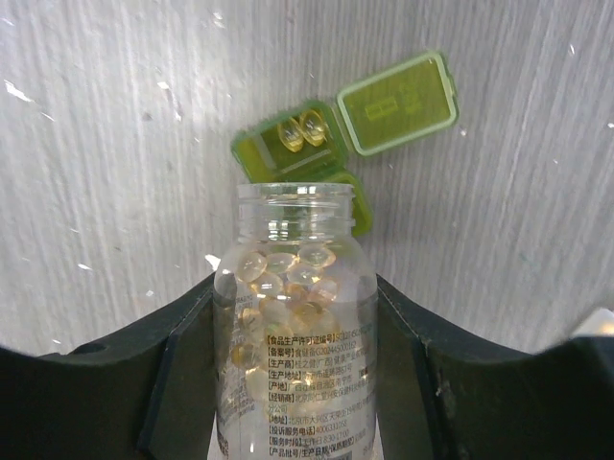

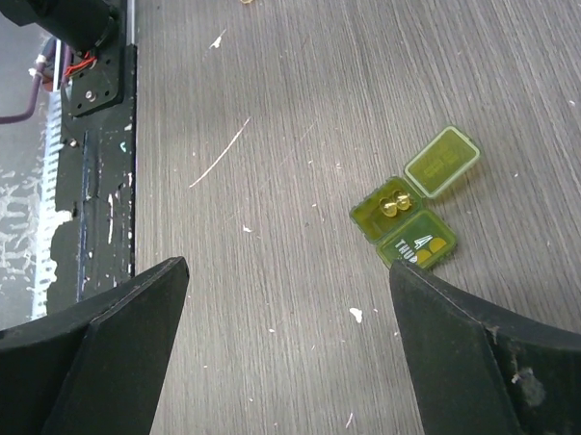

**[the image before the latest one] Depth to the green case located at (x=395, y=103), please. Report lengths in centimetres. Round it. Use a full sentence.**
Measured from the camera, the green case located at (x=395, y=103) is 14 cm away.

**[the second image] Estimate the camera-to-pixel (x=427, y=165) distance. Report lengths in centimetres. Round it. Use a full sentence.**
Pixel (x=427, y=165) is at a depth of 23 cm.

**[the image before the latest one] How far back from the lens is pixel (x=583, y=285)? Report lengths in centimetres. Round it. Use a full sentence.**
From where the picture was taken, pixel (x=583, y=285) is about 21 cm away.

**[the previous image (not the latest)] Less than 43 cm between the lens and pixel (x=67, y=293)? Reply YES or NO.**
YES

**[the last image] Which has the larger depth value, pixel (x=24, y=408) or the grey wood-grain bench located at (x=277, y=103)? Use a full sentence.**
Of pixel (x=24, y=408) and the grey wood-grain bench located at (x=277, y=103), the more distant from the viewpoint is the grey wood-grain bench located at (x=277, y=103).

